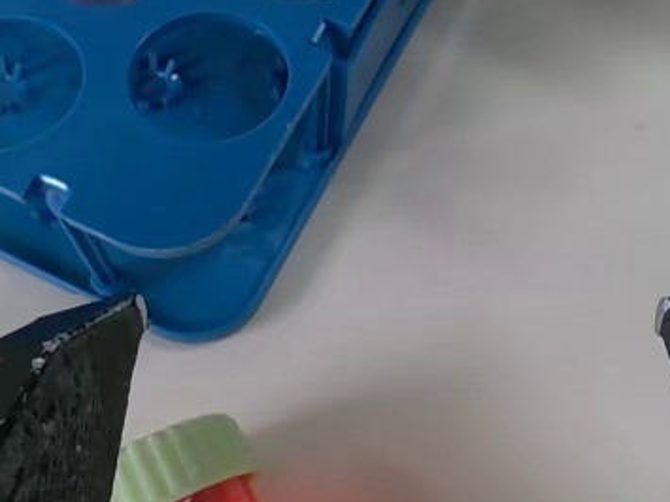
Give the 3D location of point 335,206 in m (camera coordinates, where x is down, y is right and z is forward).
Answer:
(-0.010, 0.000, 0.175)

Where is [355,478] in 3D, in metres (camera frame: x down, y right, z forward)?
(0.046, 0.004, 0.149)

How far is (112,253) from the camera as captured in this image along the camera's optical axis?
145 millimetres

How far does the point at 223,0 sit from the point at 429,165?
6.6 cm

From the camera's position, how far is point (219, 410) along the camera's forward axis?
155 millimetres

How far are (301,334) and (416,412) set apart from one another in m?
0.030

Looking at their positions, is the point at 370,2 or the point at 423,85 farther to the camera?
the point at 423,85

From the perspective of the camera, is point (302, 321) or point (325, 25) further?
point (302, 321)

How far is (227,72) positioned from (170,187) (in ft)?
0.195

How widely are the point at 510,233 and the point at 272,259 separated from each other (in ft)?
0.183

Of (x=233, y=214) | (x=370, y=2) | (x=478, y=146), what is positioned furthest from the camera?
(x=478, y=146)

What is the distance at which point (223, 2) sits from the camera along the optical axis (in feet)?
0.451

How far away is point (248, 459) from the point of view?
0.132 m

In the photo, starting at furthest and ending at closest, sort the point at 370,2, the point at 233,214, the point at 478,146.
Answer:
the point at 478,146, the point at 370,2, the point at 233,214

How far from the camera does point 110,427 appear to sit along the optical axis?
0.286ft

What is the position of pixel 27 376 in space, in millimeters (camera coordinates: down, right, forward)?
(12, -29, 70)

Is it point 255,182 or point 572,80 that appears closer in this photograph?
point 255,182

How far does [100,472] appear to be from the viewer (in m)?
0.083

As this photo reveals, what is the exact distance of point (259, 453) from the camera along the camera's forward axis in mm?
151

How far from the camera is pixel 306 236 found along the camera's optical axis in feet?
0.565

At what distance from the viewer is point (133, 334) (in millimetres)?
99

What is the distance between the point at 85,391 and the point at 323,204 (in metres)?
0.102

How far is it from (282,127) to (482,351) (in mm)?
67
